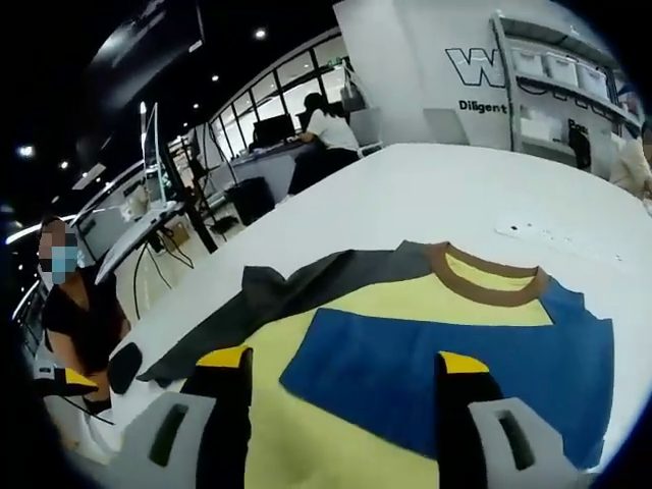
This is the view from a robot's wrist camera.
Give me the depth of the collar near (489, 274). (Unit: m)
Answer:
0.178
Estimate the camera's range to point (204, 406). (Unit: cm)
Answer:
5.2
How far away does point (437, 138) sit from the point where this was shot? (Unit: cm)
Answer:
131.7
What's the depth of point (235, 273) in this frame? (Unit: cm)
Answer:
30.4
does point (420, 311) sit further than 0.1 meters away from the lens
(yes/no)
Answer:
Yes
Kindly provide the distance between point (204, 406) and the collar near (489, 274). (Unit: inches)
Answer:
9.5
